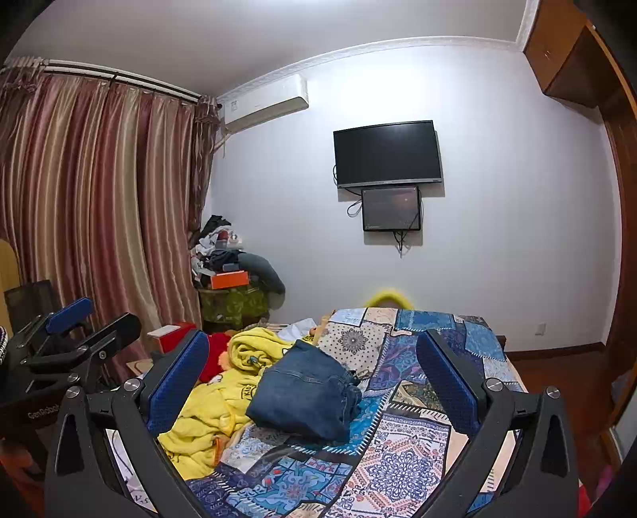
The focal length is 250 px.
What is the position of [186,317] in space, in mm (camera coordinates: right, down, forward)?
(-996, 430, 1762)

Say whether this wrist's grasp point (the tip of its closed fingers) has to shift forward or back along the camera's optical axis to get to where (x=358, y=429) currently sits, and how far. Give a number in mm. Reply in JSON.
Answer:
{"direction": "forward", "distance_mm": 318}

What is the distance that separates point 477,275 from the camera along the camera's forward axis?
1.394 metres

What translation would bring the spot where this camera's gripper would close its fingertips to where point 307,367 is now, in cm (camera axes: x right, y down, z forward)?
(-0.8, 23.2, 47.2)

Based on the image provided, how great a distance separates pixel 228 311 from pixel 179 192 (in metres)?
1.095

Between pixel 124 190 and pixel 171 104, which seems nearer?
pixel 124 190

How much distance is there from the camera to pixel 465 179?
1.332 meters

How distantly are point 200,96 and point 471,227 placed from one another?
104.88 inches

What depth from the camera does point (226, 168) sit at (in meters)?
2.158

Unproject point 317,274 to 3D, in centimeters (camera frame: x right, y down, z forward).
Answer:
(5.7, 7.9, 190.4)

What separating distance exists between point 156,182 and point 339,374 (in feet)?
6.282

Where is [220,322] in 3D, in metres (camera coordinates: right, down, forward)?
(-0.701, 0.451, 1.788)

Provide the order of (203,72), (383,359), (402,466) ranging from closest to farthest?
(402,466) → (383,359) → (203,72)

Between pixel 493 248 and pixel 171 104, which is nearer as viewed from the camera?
pixel 493 248

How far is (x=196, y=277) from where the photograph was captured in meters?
1.796

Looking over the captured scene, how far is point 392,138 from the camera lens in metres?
1.441

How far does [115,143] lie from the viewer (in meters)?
1.223

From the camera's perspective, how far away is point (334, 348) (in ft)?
2.715

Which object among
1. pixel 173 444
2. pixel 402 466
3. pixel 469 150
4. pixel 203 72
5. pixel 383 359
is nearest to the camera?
pixel 402 466

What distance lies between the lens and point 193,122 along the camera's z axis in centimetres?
189.0

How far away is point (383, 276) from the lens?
1691mm

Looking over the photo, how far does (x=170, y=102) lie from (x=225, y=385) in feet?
7.642

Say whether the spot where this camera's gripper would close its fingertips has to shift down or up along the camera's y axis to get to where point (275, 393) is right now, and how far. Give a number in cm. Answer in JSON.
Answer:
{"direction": "down", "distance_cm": 26.2}

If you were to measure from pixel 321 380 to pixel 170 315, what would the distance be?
5.260 ft

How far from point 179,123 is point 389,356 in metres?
2.408

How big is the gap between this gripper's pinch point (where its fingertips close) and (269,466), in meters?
0.474

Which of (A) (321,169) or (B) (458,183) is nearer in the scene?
(B) (458,183)
